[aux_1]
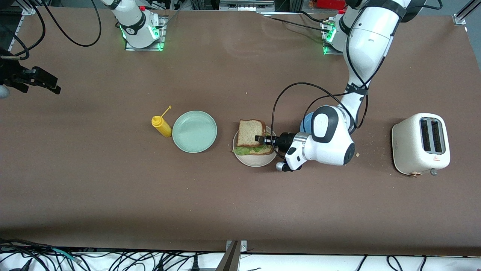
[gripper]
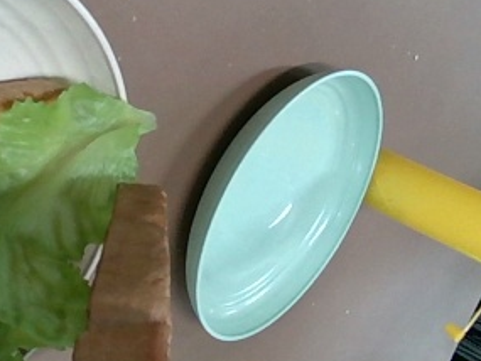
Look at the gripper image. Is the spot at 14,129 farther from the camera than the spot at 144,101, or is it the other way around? The spot at 144,101
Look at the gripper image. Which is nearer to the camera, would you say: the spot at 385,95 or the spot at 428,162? The spot at 385,95
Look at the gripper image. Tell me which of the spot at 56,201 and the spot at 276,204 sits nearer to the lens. The spot at 56,201
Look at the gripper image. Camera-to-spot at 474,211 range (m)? 0.515 meters
